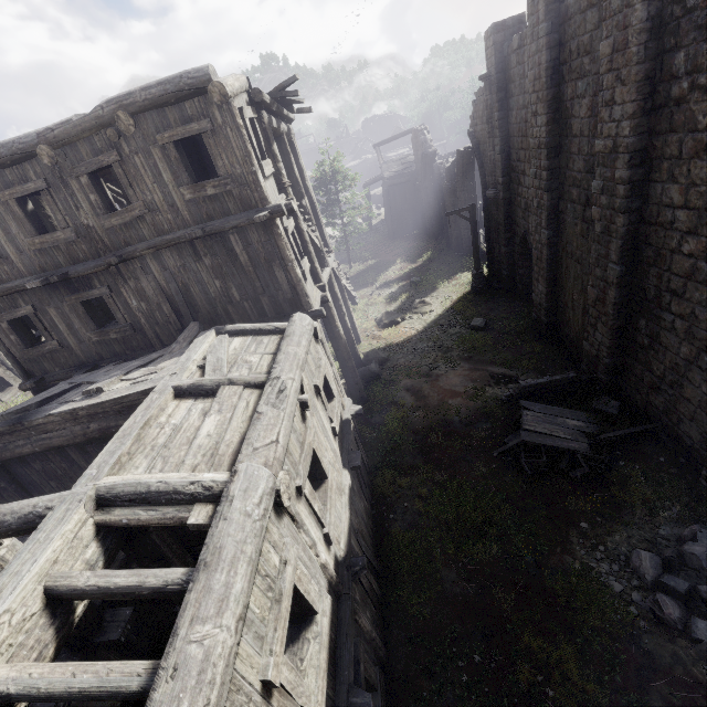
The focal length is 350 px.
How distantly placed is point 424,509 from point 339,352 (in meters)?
5.99

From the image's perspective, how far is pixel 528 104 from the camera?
43.3ft

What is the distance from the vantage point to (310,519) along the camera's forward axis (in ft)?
17.0

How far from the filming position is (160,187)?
8555 millimetres

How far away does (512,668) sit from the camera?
628 centimetres

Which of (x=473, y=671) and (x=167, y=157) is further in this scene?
(x=167, y=157)

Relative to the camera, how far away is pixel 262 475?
13.5 feet

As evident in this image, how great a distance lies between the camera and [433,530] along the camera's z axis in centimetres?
883

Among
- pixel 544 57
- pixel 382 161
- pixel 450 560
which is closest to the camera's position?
pixel 450 560

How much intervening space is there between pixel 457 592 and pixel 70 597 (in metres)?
6.96

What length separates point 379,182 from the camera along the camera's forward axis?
5316cm

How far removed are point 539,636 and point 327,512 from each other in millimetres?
4824

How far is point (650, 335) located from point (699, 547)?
4.92 m

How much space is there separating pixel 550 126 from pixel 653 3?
461cm

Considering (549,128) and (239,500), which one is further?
(549,128)

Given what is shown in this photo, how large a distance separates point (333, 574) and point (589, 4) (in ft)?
46.0

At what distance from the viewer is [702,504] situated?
25.4ft

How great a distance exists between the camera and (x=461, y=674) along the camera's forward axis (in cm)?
639

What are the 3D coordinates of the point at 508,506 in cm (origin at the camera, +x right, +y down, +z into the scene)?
(397, 391, 904)

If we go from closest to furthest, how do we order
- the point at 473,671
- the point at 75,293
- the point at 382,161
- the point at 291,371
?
the point at 291,371 → the point at 473,671 → the point at 75,293 → the point at 382,161

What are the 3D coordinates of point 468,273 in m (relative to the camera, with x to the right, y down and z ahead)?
(7.40, -5.13, 22.66)

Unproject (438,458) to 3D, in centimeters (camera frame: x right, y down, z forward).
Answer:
(262, 327, 1097)

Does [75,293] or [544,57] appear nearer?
[75,293]
